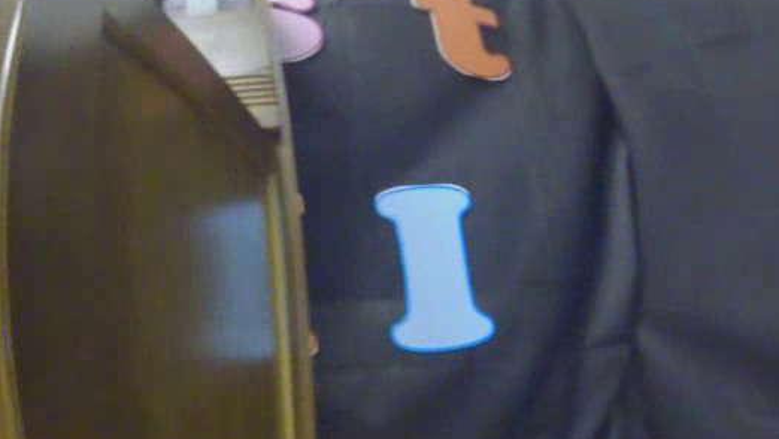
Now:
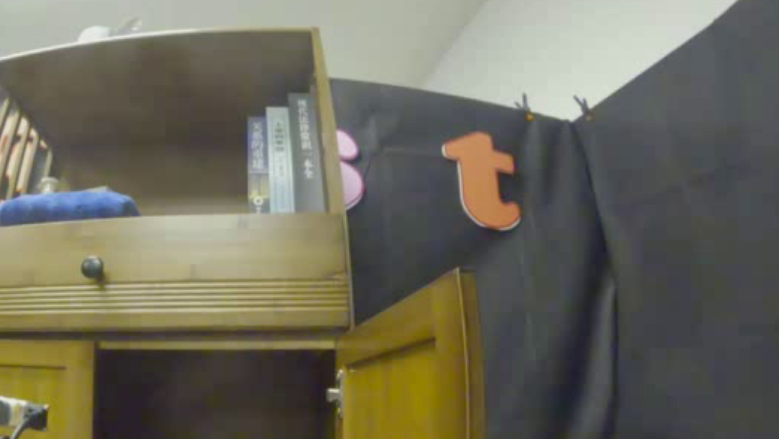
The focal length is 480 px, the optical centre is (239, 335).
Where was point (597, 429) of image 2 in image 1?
[623, 310]
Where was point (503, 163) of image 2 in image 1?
[485, 17]
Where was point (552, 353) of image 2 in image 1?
[563, 217]
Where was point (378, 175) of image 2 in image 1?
[338, 25]
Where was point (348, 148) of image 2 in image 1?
[302, 1]
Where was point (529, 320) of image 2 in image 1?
[532, 179]
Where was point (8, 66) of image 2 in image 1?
out of view
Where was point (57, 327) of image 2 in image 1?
out of view
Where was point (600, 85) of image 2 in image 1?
out of view
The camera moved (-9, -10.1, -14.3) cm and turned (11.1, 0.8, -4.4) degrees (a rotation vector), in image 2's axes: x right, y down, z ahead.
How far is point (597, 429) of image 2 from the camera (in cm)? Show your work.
Match in image 1: (623, 310)
Lens distortion: too large to triangulate
Depth: about 85.1 cm
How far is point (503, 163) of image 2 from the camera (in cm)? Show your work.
Match in image 1: (485, 17)
Lens distortion: too large to triangulate
Depth: about 103.1 cm
